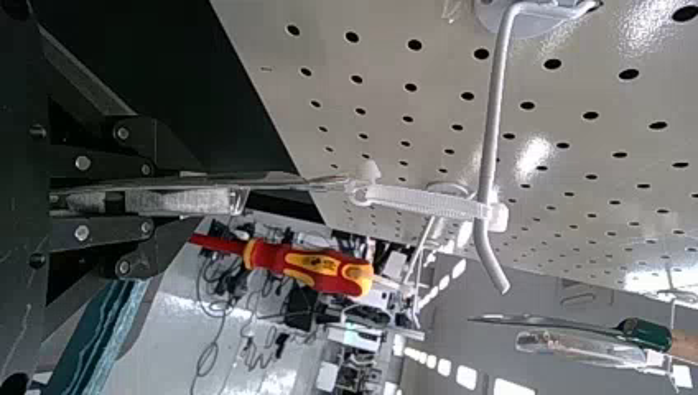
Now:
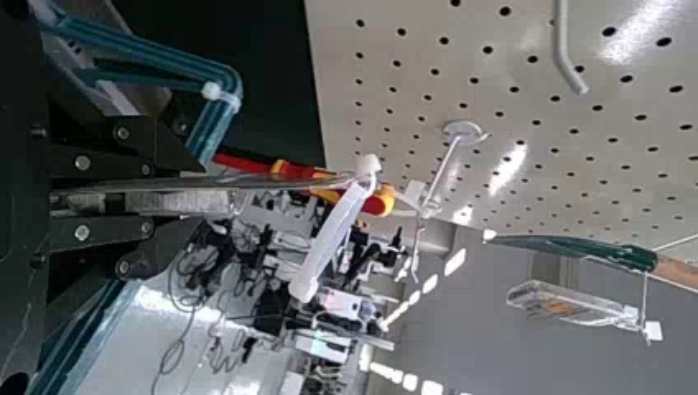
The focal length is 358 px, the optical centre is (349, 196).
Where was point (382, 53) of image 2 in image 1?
[344, 128]
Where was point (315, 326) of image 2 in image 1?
[344, 321]
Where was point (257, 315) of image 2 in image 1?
[287, 312]
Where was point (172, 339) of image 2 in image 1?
[205, 343]
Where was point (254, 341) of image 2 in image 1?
[286, 337]
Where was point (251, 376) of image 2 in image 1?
[286, 368]
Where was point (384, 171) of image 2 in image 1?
[376, 216]
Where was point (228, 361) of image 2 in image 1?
[262, 358]
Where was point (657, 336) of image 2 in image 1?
[686, 383]
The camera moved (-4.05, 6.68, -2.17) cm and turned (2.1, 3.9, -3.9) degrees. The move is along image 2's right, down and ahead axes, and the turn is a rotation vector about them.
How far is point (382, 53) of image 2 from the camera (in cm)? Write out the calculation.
Match in image 1: (344, 128)
Lens distortion: small
Corrected for the turn = (344, 128) rotated by (-2.1, -3.9, 3.9) degrees = (324, 140)
Disparity in y = 140 − 53 = 87 px
Pixels from centre = 140 − 196 = -56 px
Depth = (focal length × move down − pixels from centre × move ahead) / disparity = (358 × 6.68 − (-56) × (-2.17)) / 87 = (2391.44 − 121.52) / 87 = 2269.92 / 87 = 26.1 cm
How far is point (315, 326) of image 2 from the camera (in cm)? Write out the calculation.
Match in image 1: (344, 321)
Lens distortion: small
Corrected for the turn = (344, 321) rotated by (-2.1, -3.9, 3.9) degrees = (310, 335)
Disparity in y = 335 − 326 = 9 px, too small to triangulate
Depth by eye ≈ 359.9 cm
